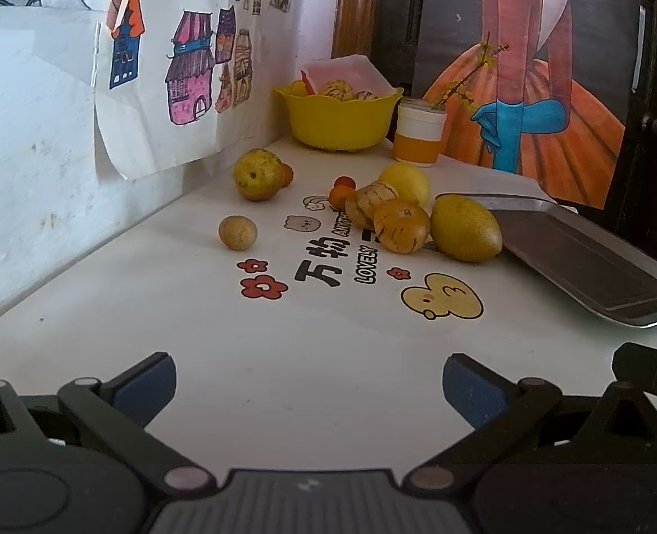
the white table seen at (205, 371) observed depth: 0.20 metres.
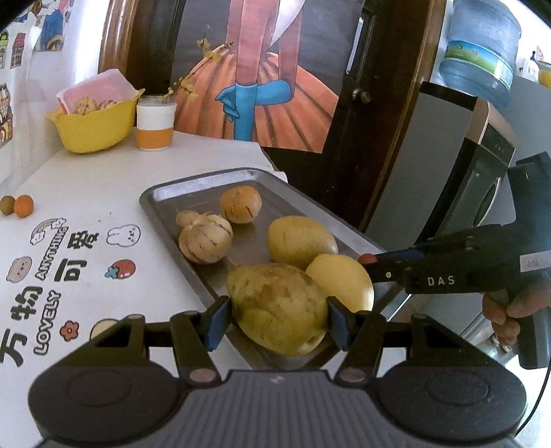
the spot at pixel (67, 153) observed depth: 0.38 metres.
